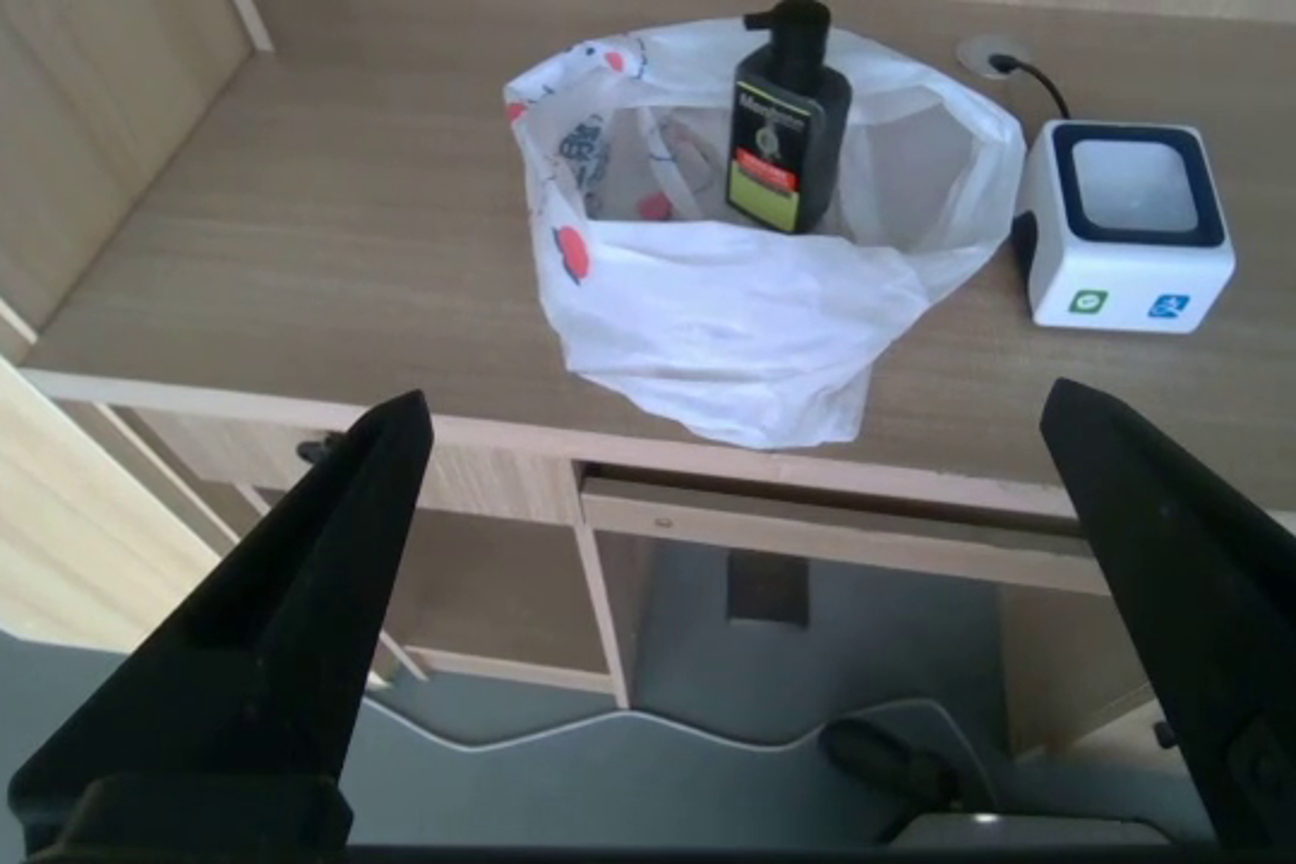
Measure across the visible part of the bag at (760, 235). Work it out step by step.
True size ≈ 23.7 cm
Edge pixels: (532, 209), (985, 261)
Size in the image = √((985 - 532)² + (261 - 209)²) = 456 px
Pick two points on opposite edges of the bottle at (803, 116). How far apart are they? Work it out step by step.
True size ≈ 6.4 cm
Edge pixels: (732, 109), (847, 121)
Size in the image = √((847 - 732)² + (121 - 109)²) = 116 px
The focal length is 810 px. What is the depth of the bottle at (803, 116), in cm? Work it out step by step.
Depth = focal length · true size / size in the image = 810 · 6.4 / 116 = 44.7 cm
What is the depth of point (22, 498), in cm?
62.1
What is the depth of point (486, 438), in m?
0.43
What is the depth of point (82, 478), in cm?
57.7
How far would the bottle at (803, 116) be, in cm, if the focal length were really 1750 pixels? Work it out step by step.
Depth = focal length · true size / size in the image = 1750 · 6.4 / 116 = 96.6 cm
